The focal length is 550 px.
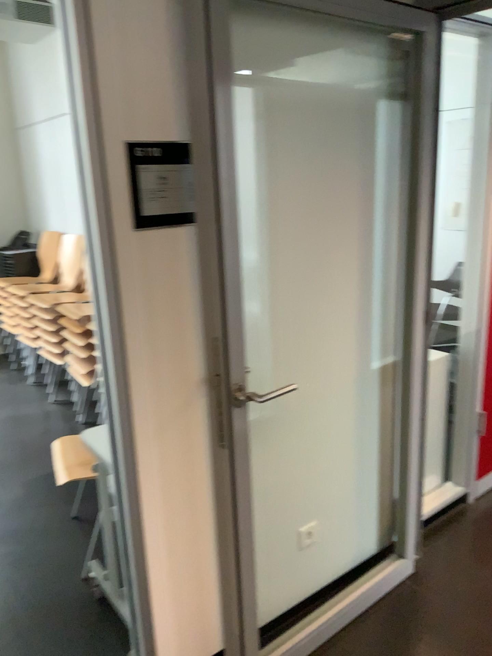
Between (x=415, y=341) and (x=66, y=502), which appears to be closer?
(x=415, y=341)

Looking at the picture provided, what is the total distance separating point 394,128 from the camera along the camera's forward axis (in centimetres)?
186

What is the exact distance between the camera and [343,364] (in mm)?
2018

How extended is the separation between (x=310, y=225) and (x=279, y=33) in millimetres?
563

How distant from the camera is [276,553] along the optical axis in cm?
195

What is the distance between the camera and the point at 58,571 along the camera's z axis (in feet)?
7.79

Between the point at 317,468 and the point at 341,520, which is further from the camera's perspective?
the point at 341,520

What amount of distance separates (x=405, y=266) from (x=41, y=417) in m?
2.86

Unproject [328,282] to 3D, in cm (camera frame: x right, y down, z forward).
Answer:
(29, -13, 188)

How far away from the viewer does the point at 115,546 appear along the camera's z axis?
2.21m

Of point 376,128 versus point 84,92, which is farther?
point 376,128

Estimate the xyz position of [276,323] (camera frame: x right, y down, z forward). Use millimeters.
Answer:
(102, 7, 1759)

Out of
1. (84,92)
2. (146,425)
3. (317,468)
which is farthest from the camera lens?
(317,468)

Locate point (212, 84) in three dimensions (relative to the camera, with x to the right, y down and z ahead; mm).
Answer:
(-80, -585, 1354)

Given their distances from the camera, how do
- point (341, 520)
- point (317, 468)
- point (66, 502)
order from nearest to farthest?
point (317, 468) < point (341, 520) < point (66, 502)

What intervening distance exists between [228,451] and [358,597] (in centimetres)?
98

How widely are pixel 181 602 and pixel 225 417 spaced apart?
651 mm

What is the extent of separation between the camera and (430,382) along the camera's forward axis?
2.69 metres

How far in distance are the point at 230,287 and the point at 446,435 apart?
5.66ft

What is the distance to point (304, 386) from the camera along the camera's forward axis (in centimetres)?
190

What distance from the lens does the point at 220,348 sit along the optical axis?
5.13ft

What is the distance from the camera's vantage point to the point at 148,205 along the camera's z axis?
1388 mm

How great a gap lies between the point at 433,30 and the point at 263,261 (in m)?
0.93
